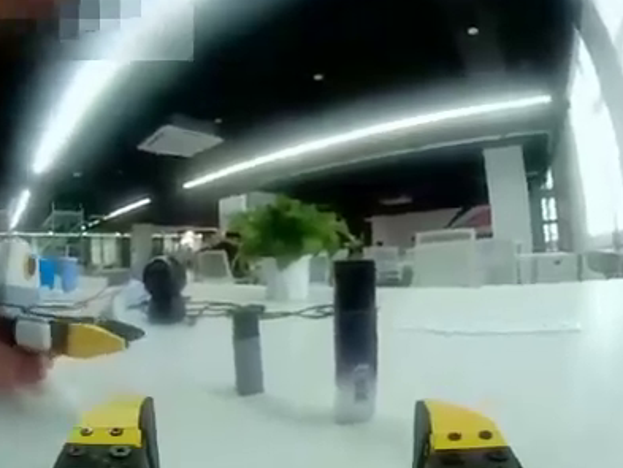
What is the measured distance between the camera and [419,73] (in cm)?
293.9

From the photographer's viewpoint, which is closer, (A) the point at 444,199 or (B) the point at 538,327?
(B) the point at 538,327

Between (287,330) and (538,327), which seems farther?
(287,330)

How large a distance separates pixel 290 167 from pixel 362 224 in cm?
152.1

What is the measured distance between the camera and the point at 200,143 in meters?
3.93

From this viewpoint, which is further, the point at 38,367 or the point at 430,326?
the point at 430,326

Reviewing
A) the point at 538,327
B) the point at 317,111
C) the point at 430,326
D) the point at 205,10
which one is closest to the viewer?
the point at 538,327

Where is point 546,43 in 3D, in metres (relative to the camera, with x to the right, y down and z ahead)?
(2.212, -1.785, 2.196)

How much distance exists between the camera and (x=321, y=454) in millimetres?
179

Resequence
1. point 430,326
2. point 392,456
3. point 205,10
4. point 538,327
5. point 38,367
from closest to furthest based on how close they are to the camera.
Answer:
1. point 392,456
2. point 38,367
3. point 538,327
4. point 430,326
5. point 205,10

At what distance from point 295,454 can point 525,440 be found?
5.97 inches

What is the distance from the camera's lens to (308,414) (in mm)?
239

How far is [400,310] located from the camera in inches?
28.98

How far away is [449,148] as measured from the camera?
4617 mm

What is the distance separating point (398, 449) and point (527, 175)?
18.696 feet

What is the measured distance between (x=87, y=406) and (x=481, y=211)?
5.42 meters

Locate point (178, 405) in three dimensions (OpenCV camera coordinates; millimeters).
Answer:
(-115, 149, 249)

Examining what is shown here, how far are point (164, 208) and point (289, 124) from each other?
2.46m

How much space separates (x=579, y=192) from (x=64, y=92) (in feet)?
18.91

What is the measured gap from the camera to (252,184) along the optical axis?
4985 millimetres

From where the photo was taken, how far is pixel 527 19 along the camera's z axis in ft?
6.44

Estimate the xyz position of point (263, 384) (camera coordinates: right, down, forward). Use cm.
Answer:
(-4.7, 15.1, 31.2)

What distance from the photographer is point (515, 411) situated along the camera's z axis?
195 mm
